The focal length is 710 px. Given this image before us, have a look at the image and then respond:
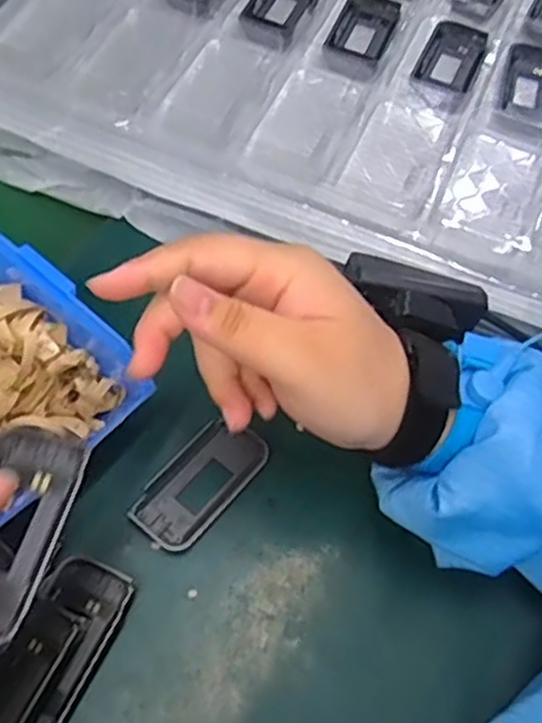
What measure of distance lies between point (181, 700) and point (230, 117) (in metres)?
0.32

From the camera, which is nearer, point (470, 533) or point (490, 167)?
point (470, 533)

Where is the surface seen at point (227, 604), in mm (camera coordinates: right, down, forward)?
(-21, 121, 357)

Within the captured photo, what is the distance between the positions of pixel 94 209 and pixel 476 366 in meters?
0.28

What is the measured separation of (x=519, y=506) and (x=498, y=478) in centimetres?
1.8

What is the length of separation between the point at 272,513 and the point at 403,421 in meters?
0.12

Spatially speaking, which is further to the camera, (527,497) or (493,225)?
(493,225)

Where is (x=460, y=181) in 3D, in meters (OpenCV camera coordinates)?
(0.113, -0.107, 0.416)

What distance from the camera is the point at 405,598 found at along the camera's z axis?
1.189ft

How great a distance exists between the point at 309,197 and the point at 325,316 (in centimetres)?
14.6

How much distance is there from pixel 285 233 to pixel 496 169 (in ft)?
0.45

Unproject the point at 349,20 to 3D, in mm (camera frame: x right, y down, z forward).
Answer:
(53, -229, 474)

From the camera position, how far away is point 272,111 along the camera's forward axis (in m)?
0.43

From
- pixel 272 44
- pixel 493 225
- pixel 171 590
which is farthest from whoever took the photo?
pixel 272 44

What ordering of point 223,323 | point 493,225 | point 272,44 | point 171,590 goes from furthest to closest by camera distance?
point 272,44
point 493,225
point 171,590
point 223,323

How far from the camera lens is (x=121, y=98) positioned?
41.1 centimetres

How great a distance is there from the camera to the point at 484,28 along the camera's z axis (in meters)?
0.47

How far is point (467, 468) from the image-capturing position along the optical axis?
29.4 cm

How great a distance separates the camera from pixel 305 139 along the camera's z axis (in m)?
0.43

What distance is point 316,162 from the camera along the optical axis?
16.43 inches

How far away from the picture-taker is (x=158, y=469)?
391 mm

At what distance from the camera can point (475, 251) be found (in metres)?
0.39

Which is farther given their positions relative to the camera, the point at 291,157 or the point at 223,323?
the point at 291,157
